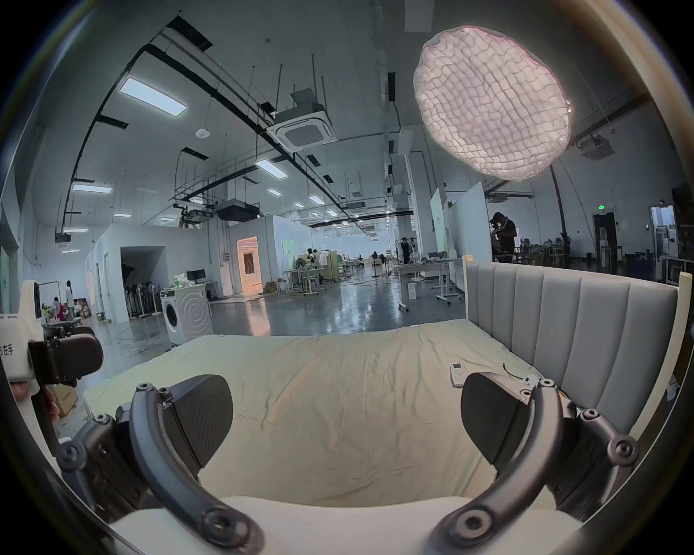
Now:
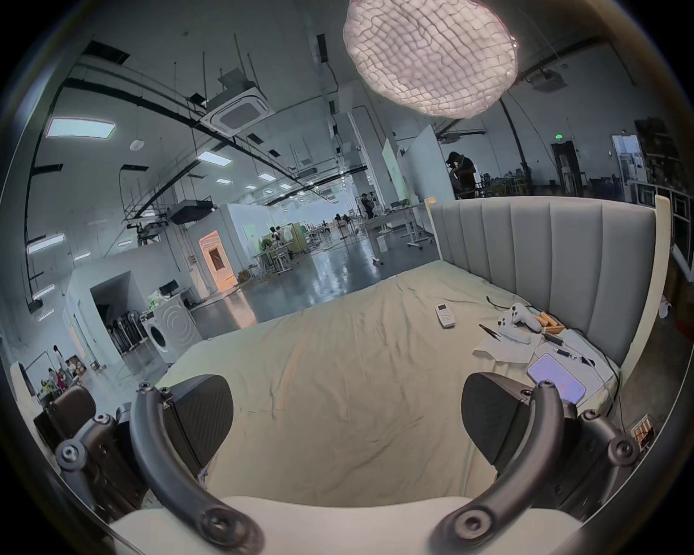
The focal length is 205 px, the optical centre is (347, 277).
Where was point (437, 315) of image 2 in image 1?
[450, 373]
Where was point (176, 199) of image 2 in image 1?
[226, 195]
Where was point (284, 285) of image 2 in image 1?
[306, 307]
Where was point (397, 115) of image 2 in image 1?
[450, 167]
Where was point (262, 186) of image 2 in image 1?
[310, 208]
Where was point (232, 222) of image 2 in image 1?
[273, 233]
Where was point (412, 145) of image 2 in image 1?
[460, 199]
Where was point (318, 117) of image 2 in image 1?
[376, 154]
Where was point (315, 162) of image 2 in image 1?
[364, 197]
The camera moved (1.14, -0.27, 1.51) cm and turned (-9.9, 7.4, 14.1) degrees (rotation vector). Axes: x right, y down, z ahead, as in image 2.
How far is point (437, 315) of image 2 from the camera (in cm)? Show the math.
Match in image 1: (450, 373)
Lens distortion: too large to triangulate
Depth by eye ≈ 70.5 cm
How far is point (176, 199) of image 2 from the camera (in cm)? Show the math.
Match in image 1: (226, 195)
Lens distortion: too large to triangulate
Depth by eye ≈ 535.6 cm
